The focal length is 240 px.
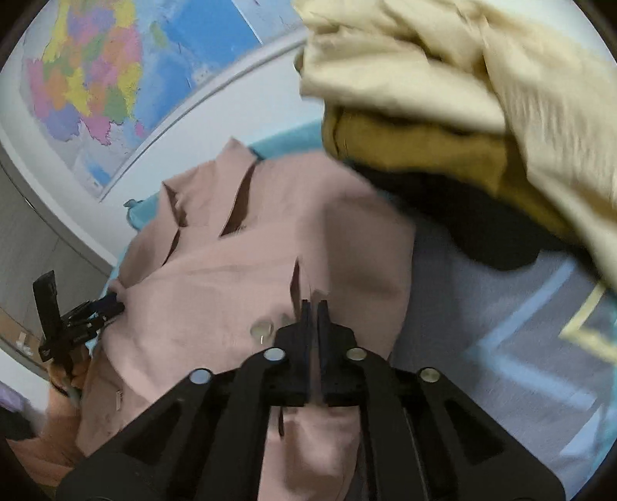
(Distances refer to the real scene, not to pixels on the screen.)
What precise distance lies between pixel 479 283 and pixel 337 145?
13.3 cm

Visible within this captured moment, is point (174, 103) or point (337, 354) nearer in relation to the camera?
point (337, 354)

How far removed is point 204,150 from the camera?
1.004 ft

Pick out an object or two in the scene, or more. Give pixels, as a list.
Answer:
- button (261, 329)

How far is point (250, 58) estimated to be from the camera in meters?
0.204

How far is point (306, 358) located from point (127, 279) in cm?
37.4

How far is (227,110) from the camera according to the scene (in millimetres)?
261

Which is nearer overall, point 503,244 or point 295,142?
point 503,244

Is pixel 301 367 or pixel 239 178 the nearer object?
pixel 301 367

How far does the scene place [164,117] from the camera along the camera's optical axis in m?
0.274

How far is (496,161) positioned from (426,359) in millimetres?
108

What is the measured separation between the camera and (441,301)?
119mm

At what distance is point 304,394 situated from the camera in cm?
6.5

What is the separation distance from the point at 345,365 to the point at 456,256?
102mm

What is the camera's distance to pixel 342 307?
0.371 ft

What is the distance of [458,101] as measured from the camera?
0.268 ft

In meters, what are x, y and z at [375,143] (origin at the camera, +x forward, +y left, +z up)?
(0.135, -0.042, 0.067)

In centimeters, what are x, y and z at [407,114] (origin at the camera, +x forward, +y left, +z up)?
(10.5, -5.3, 7.3)
